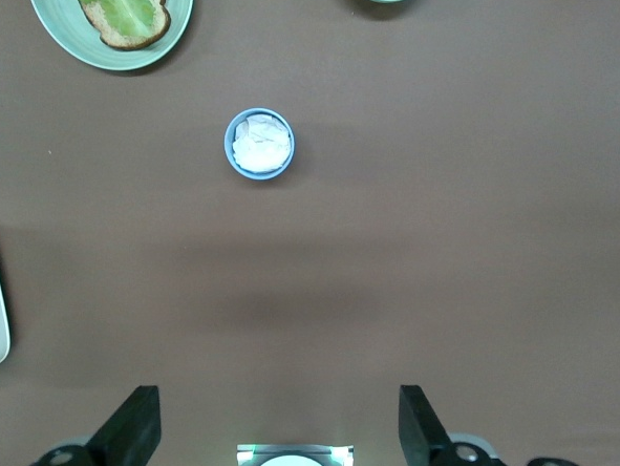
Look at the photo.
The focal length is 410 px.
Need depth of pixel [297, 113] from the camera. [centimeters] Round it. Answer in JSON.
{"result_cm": 55}
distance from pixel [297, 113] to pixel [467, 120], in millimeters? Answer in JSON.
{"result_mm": 232}
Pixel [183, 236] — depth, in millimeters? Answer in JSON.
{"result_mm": 587}
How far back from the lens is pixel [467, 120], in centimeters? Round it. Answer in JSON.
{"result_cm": 56}
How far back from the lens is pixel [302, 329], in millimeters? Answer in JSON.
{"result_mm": 624}
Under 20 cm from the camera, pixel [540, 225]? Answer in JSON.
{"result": false}
